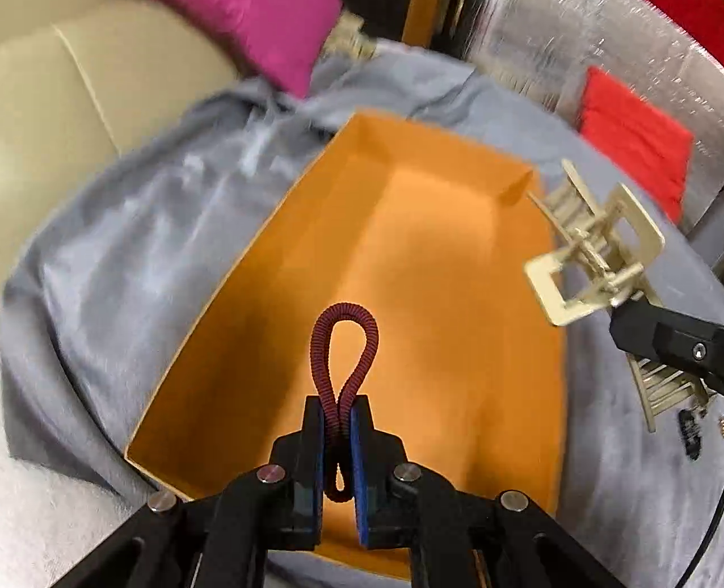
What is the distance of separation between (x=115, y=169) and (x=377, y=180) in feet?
0.885

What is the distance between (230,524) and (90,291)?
0.248 m

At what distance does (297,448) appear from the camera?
9.0cm

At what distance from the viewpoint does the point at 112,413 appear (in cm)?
17.6

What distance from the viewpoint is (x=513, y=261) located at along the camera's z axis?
0.292m

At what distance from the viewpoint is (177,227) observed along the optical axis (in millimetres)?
269

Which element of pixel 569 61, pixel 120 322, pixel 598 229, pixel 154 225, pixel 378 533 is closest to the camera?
pixel 378 533

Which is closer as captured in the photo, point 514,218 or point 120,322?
point 120,322

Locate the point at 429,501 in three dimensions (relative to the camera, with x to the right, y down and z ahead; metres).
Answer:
(0.016, 0.046, 0.067)

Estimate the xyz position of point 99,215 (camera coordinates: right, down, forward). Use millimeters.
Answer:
(-245, -79, 256)

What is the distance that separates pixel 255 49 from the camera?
0.339 m

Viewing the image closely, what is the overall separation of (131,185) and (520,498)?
0.380 metres

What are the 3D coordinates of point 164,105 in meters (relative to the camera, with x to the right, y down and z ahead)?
(-0.221, -0.223, 0.313)

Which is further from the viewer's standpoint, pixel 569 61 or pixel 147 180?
pixel 569 61

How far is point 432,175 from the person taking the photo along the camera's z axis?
0.362 m

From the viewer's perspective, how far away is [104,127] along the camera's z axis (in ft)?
0.845

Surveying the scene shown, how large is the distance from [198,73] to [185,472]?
1.439ft

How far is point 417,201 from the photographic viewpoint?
0.334 metres

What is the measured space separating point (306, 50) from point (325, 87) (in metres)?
0.066

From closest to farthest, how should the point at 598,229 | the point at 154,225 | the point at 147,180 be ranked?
the point at 598,229 → the point at 154,225 → the point at 147,180

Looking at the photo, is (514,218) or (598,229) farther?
(514,218)

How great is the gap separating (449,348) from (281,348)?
0.115m

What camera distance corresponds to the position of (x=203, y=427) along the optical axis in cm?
17.5
